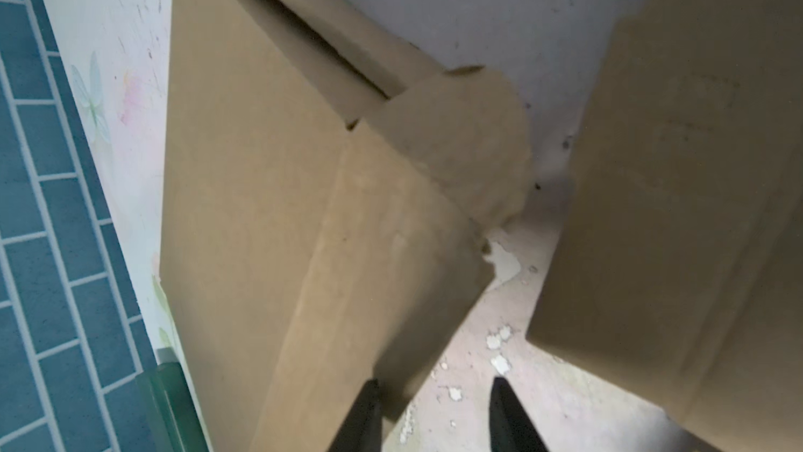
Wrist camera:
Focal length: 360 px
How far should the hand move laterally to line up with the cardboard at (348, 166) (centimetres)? Probably 1.8 centimetres left.
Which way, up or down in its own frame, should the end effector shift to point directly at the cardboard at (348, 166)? It's up.
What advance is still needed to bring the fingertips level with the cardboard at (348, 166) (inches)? 0.7 inches in the pointing direction.
